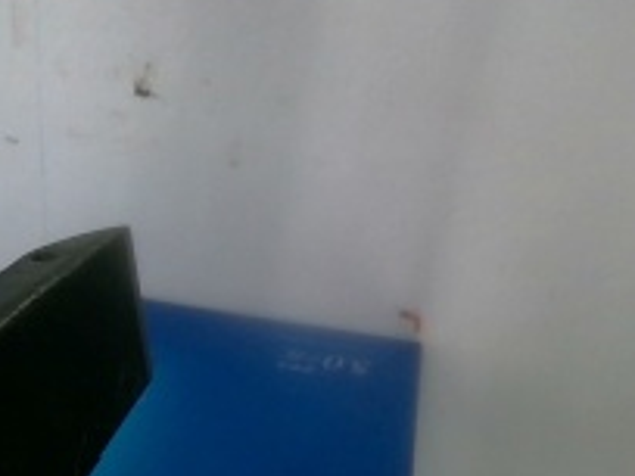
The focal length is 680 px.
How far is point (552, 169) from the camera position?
245 mm

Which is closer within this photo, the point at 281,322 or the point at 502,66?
the point at 502,66

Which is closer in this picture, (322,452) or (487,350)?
(322,452)

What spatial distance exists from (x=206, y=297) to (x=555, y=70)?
163 millimetres

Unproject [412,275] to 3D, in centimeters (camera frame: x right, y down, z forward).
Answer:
(3.8, 1.5, 26.7)

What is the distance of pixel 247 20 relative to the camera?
24.8 centimetres

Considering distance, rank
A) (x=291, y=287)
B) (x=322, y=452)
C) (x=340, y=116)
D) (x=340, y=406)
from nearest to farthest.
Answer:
(x=322, y=452) < (x=340, y=406) < (x=340, y=116) < (x=291, y=287)

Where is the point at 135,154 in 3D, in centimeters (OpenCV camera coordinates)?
(-6.9, -3.3, 27.2)

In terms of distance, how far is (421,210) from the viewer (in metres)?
0.26

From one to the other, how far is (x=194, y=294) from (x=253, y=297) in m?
0.02

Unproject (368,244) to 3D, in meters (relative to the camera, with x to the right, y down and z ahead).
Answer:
(0.021, 0.002, 0.266)

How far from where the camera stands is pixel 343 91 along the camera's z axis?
25.0 cm

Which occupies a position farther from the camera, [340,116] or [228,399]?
[340,116]

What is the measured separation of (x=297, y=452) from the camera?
207 mm

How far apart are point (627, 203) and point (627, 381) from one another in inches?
3.01

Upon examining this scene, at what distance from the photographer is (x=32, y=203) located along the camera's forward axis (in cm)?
28.6

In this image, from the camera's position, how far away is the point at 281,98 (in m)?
0.26

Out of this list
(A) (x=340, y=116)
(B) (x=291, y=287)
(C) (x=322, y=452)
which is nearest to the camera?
(C) (x=322, y=452)

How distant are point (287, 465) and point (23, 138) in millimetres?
167

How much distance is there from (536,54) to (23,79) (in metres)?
0.19

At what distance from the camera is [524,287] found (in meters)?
0.26

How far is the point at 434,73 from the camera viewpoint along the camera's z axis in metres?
0.24

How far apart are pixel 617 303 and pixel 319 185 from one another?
127 mm
